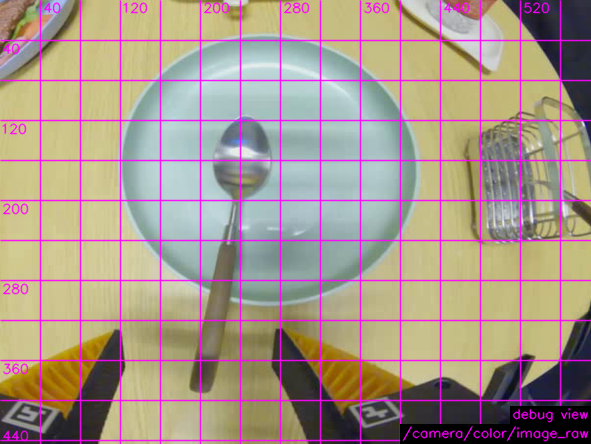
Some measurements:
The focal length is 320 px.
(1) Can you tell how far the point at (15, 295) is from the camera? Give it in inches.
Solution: 7.0
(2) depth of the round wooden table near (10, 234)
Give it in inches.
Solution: 7.2
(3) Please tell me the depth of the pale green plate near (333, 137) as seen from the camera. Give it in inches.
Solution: 8.7
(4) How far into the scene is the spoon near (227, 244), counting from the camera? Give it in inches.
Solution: 7.3
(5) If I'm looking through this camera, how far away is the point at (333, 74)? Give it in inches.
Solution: 8.6
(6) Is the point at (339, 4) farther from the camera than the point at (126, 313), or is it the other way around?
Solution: point at (339, 4)
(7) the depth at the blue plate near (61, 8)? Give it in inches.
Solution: 6.8
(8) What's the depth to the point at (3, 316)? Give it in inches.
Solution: 6.8
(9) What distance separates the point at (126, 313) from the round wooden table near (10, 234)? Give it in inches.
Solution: 5.3
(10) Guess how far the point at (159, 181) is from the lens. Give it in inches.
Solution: 7.7
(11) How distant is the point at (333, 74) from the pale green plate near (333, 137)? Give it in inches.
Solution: 2.3
